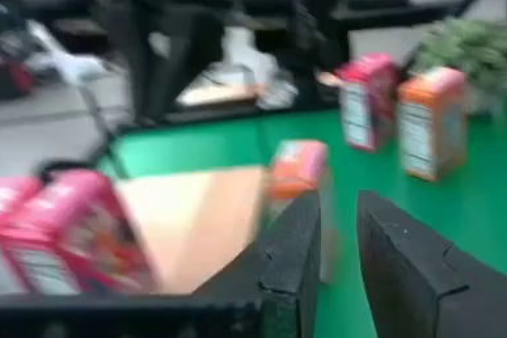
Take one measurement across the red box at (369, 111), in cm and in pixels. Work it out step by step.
Real size ≈ 13.4 cm
Endpoints: (367, 55), (372, 150)
Apparent size = √((372 − 367)² + (150 − 55)²) = 95 px
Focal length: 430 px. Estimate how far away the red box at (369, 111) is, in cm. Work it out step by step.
Distance = focal length × real size / apparent size = 430 × 13.4 / 95 = 60.7 cm
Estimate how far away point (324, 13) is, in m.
1.119
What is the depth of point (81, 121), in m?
3.216
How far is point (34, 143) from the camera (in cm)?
298.2
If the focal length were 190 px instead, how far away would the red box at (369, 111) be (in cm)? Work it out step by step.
Distance = focal length × real size / apparent size = 190 × 13.4 / 95 = 26.8 cm
